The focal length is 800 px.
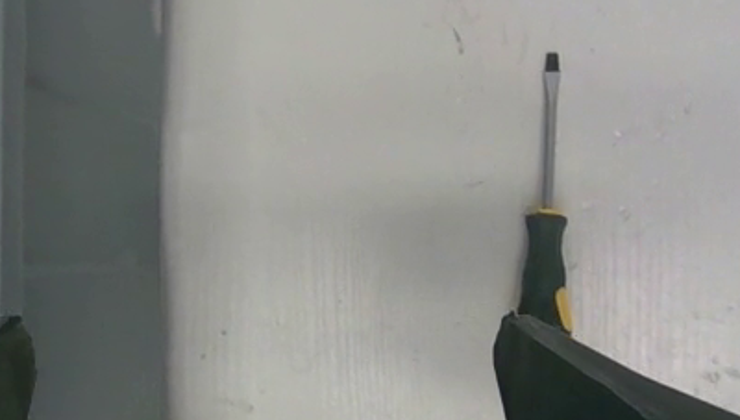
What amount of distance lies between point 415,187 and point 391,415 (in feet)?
0.358

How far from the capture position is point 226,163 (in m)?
0.401

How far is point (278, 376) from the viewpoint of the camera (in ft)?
1.286

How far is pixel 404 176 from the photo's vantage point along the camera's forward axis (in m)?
0.387

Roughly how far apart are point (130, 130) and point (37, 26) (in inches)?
3.48

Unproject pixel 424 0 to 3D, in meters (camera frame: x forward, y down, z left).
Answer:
(0.390, -0.100, -0.025)

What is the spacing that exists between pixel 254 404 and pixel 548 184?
17.6 cm

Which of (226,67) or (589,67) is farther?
(226,67)

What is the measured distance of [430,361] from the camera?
38.1cm

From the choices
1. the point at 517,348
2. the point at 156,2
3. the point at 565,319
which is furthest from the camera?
the point at 156,2

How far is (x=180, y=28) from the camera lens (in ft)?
1.339

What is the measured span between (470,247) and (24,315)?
0.204 m

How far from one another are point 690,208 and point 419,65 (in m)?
0.137

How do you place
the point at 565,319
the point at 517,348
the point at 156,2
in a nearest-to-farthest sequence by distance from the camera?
the point at 517,348 → the point at 565,319 → the point at 156,2

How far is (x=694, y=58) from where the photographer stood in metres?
0.370

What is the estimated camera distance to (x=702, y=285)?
0.364m

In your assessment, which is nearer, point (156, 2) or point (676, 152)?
point (676, 152)

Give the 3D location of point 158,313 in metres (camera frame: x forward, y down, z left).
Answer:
(0.392, 0.052, 0.107)

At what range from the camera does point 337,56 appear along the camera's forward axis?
39.5 cm

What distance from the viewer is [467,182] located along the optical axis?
38.3cm

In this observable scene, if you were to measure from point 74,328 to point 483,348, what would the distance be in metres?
0.185

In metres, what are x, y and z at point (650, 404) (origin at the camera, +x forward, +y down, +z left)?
(0.100, 0.023, -0.033)

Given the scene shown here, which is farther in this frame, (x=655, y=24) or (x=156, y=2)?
(x=156, y=2)
